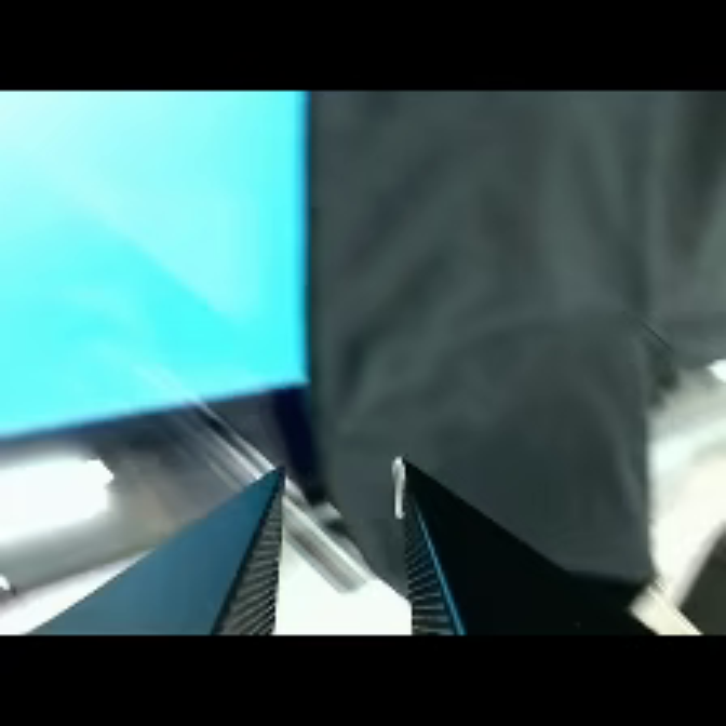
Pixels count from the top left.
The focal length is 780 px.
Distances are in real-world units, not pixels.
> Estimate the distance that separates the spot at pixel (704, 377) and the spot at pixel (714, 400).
3.7cm.
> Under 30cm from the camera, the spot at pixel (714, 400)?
No.
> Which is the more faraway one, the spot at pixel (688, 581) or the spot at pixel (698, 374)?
The spot at pixel (688, 581).
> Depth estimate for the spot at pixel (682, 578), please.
57.9cm.
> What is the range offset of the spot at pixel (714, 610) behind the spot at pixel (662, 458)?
11.9cm.
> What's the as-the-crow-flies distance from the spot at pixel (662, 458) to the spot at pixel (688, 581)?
16.7cm.
